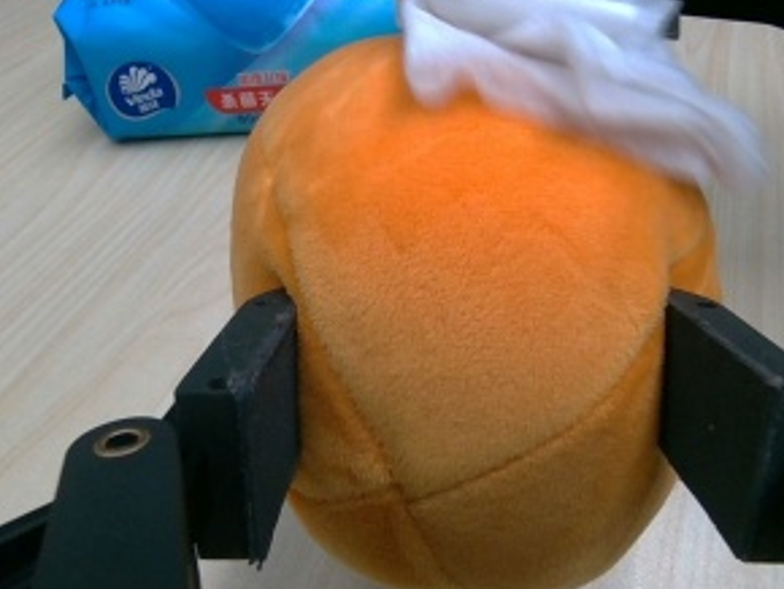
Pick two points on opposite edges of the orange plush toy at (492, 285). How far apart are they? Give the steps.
Physical size ≈ 6.8 cm
Endpoints: (236, 214), (660, 332)
Size in the image = sqrt((660 - 236)^2 + (332 - 214)^2) = 440 px
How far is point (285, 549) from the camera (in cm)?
17.2
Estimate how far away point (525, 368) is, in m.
0.08
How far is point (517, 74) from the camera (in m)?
0.11
